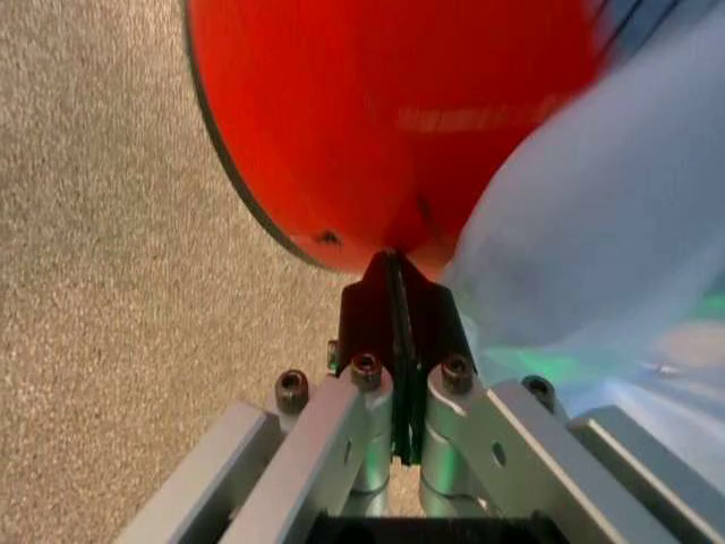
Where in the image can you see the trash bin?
(386, 112)

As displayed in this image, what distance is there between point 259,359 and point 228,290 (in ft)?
0.153

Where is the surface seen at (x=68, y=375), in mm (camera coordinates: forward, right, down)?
(226, -181, 47)

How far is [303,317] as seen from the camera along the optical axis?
30.9 cm

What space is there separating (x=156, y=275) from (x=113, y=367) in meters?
0.052

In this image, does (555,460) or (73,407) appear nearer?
(555,460)

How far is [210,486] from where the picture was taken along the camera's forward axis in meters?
0.063

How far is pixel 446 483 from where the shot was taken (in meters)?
0.092

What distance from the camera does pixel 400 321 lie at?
0.107 metres

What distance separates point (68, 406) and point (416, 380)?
9.28 inches

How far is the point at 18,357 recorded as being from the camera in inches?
8.52

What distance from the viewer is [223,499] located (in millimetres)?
65

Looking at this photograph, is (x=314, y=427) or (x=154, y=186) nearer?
(x=314, y=427)

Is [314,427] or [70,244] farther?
[70,244]

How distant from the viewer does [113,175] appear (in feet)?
0.847

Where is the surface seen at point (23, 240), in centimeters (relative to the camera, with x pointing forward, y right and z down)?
(22.8, -21.1, -1.6)

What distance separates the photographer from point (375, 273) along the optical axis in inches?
4.95

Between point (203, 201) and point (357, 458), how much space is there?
0.247 metres
